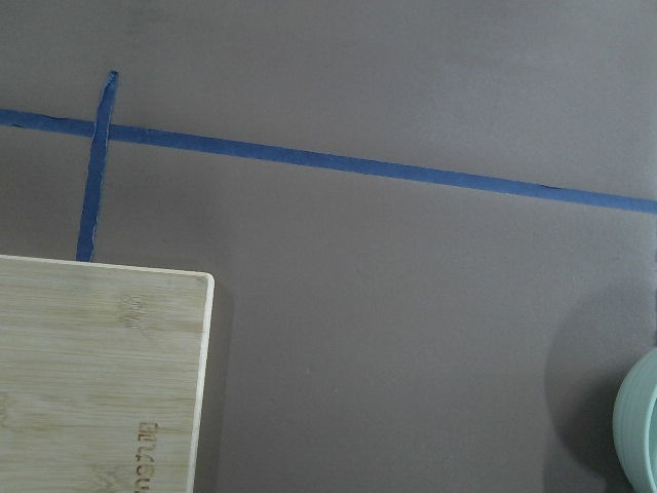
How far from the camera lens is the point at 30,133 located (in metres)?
0.284

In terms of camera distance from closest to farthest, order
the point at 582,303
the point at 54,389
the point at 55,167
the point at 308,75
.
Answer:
the point at 54,389
the point at 55,167
the point at 308,75
the point at 582,303

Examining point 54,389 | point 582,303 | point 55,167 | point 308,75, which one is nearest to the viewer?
point 54,389

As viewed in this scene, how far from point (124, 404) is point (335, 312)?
0.134 meters

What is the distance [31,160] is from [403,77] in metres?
0.243

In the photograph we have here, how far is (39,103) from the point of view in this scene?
0.936 ft

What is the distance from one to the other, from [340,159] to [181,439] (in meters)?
0.197

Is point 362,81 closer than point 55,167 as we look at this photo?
No

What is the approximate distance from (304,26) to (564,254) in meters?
0.241

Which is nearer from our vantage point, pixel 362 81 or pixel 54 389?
pixel 54 389

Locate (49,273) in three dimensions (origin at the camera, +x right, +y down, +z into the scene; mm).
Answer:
(-157, 14, 269)

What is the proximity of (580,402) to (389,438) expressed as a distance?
0.140 m

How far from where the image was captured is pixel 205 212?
0.978 ft

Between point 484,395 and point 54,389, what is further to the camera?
point 484,395

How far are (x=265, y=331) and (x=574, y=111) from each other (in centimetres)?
27.5

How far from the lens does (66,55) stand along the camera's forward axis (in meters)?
0.291

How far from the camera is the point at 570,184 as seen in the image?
0.347 m

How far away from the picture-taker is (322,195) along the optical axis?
0.313 metres

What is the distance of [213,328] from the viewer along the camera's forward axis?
0.957 feet

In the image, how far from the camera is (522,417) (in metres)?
0.323

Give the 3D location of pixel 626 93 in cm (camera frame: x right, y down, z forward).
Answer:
(22.8, -11.9, 36.4)

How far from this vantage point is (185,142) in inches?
11.81

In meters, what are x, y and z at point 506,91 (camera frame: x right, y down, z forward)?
(0.128, -0.114, 0.345)
